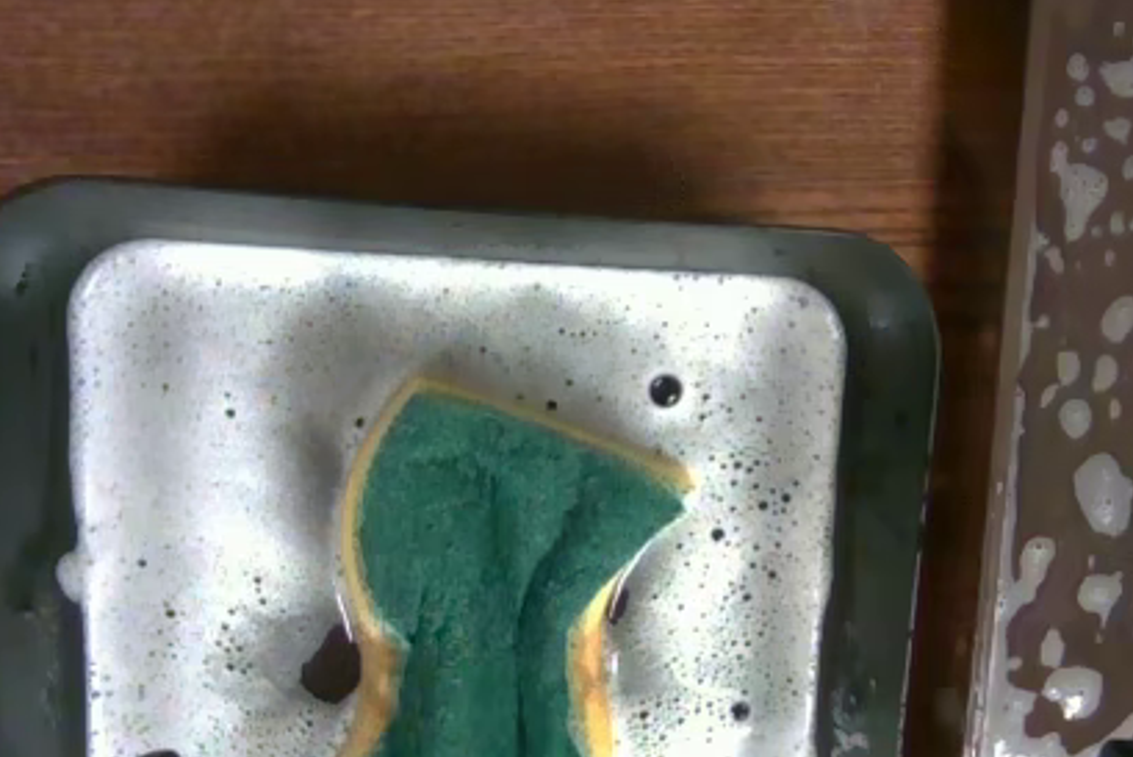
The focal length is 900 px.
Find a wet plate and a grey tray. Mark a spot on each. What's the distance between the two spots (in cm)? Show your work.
Wet plate: at (242, 347), depth ≈ 19.8 cm
Grey tray: at (40, 237), depth ≈ 16.8 cm
Offset in the image plane ≈ 3.0 cm
Depth offset = 19.8 − 16.8 = 3.0 cm
Distance = √(offset in the image plane² + depth offset²) = √(3.0² + 3.0²) = 4.2 cm
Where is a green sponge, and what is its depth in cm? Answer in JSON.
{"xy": [508, 508], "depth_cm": 18.5}
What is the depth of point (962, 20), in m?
0.223
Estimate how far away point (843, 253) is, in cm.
19.5
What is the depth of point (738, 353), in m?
0.217
